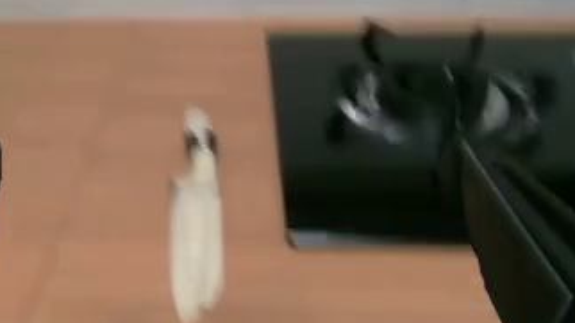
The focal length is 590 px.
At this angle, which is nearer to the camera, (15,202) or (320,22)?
(15,202)

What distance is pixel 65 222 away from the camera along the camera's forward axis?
0.489 m

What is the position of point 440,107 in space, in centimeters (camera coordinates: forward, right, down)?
(65.3, 15.7, -5.7)

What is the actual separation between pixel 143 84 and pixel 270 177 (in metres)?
0.230

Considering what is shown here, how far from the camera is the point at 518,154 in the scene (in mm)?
612

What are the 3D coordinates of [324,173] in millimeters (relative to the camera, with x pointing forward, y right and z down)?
(572, 32, 12)

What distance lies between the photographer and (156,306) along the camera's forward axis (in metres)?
0.428

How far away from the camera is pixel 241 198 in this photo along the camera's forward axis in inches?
21.06

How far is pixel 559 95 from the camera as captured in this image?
0.722 m

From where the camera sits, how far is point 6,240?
464mm

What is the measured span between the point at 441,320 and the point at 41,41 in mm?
617

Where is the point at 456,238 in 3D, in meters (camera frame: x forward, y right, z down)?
(0.520, 0.138, 0.064)

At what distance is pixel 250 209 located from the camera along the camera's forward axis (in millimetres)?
525

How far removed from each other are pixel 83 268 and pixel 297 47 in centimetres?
44.7

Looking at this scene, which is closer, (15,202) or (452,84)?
(15,202)

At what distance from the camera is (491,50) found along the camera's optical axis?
0.803 m

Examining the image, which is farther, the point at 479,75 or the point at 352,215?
the point at 479,75

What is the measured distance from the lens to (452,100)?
661 millimetres

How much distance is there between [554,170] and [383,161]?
0.158 meters

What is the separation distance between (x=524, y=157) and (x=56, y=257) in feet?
1.470

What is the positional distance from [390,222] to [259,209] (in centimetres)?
11.3
